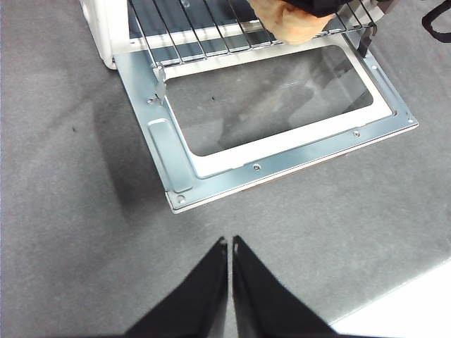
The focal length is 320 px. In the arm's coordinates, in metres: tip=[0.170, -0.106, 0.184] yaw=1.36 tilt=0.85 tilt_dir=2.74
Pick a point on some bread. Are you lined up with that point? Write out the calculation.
Bread: at (293, 26)
Going straight down, the gripper lands at: (190, 286)
Error right in the image ≈ 0.068 m
Error up in the image ≈ 0.206 m
Image right, in the arm's axes = (cos(yaw), sin(yaw)) = (cos(1.36), sin(1.36)) = (0.209, 0.978)
Image up, in the arm's axes = (-sin(yaw), cos(yaw)) = (-0.978, 0.209)
Move = error right × image right + error up × image up = 0.068 × (0.209, 0.978) + 0.206 × (-0.978, 0.209) = (-0.187, 0.110) m
New position = tip + move = (0.170, -0.106) + (-0.187, 0.110) = (-0.017, 0.004) m
Length of the move = √((-0.187)² + 0.110²) = 0.217 m
Lined up (within 0.02 m)? 0.217 ≥ 0.02, so no
